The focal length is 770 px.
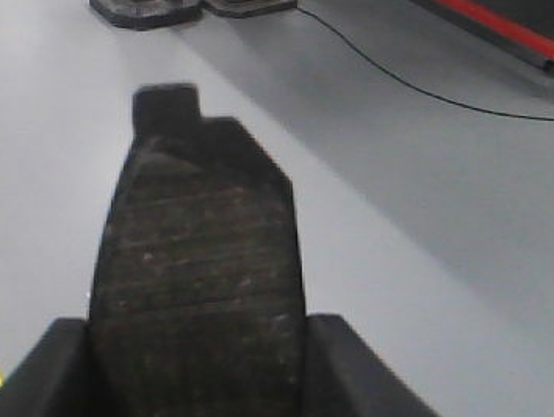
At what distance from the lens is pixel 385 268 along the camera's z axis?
1747 mm

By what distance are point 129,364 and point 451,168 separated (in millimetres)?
2045

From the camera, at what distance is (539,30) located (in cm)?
285.0

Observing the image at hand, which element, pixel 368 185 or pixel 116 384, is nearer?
pixel 116 384

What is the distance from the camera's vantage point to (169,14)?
267.5cm

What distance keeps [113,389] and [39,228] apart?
1689mm

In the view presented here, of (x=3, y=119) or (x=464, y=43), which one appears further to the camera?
(x=464, y=43)

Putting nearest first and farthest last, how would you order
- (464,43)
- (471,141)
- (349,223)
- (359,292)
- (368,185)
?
(359,292)
(349,223)
(368,185)
(471,141)
(464,43)

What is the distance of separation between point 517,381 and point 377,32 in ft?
5.20

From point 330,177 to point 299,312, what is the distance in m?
1.90

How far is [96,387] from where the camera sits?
4.53 inches

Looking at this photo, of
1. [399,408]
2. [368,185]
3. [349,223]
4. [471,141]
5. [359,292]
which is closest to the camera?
[399,408]

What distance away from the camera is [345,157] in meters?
2.10

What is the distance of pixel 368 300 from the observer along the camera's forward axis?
5.429 feet

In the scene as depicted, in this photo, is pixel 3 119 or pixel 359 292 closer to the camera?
pixel 359 292

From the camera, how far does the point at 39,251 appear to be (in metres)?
1.66

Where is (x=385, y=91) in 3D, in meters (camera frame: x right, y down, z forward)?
(0.334, -0.362, 2.424)

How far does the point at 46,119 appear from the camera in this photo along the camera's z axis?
2.10 meters

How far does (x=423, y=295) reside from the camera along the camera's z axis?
1685 millimetres

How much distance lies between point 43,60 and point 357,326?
55.19 inches

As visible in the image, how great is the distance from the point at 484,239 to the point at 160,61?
117.2 cm

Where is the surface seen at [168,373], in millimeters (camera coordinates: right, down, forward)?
(-16, 24, 114)

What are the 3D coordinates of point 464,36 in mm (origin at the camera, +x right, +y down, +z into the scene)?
(660, -612, 2814)
